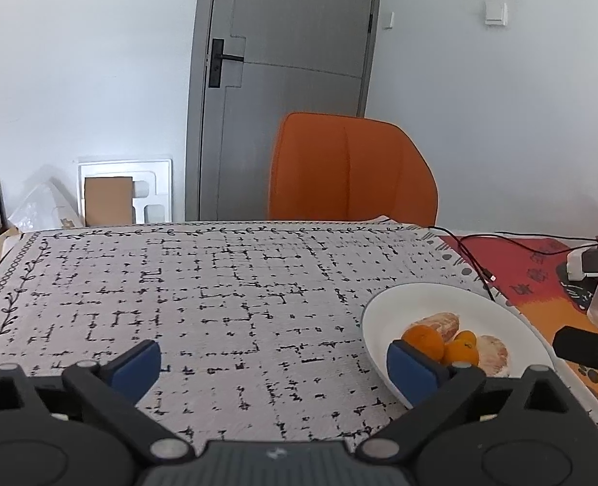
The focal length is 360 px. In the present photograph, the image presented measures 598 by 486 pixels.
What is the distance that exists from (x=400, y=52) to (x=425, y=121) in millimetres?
389

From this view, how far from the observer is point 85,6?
115.1 cm

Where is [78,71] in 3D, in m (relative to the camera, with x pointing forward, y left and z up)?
(1.282, 0.986, 0.800)

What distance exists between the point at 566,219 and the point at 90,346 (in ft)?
3.44

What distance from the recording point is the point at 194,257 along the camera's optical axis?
44.0 cm

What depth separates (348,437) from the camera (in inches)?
9.38

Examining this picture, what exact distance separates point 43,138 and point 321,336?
169.7cm

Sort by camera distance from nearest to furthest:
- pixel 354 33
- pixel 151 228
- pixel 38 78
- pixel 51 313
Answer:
1. pixel 51 313
2. pixel 151 228
3. pixel 38 78
4. pixel 354 33

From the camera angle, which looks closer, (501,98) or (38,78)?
(501,98)

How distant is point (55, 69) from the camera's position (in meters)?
1.23

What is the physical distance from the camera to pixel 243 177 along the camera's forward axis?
5.747ft

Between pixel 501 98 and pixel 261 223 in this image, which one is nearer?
pixel 261 223

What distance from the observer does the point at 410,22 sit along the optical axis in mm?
1329

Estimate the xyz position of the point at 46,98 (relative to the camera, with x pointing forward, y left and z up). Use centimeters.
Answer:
(127.5, 116.0, 69.3)

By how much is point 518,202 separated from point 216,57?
1355 mm

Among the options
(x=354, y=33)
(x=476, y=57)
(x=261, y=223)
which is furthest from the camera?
(x=354, y=33)

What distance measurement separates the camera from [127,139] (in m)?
1.50

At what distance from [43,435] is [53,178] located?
1.84 meters

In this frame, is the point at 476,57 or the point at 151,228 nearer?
the point at 151,228

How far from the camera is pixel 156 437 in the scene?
59mm

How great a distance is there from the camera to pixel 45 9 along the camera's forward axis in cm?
107.5

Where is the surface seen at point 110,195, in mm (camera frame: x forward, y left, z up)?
(1514, 880, 233)

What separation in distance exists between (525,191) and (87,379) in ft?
3.69
